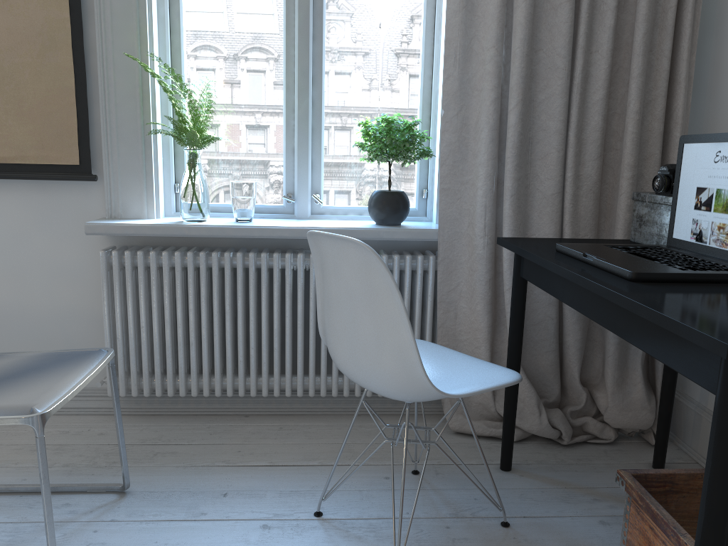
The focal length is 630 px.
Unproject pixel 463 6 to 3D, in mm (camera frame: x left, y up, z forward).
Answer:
(-321, 902, 2041)

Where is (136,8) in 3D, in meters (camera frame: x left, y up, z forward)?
(0.78, 0.95, 2.17)

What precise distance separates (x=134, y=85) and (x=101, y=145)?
0.82 ft

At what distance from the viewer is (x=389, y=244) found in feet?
7.92

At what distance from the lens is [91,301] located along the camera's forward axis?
7.83 feet

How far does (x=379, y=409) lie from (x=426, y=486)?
1.88ft

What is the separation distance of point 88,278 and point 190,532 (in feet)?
3.70

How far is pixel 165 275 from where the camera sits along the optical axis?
88.2 inches

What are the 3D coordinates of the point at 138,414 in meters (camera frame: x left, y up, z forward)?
(0.87, -0.50, 2.43)

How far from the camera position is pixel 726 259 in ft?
4.82

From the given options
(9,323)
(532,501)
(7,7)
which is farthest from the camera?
(9,323)

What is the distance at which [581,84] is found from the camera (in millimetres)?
2079

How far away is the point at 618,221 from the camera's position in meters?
2.13

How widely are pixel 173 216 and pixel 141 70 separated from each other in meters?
0.53

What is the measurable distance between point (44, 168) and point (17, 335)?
650 mm

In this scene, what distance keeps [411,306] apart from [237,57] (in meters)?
1.15

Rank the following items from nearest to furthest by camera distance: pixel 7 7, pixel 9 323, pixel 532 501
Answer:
pixel 532 501 < pixel 7 7 < pixel 9 323

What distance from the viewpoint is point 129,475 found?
1.97 meters

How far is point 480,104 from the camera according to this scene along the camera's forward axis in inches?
82.7

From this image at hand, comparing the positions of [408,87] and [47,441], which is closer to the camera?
[47,441]

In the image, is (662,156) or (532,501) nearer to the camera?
(532,501)

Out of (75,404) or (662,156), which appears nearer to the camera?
(662,156)

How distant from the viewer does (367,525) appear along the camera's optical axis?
1.74 metres
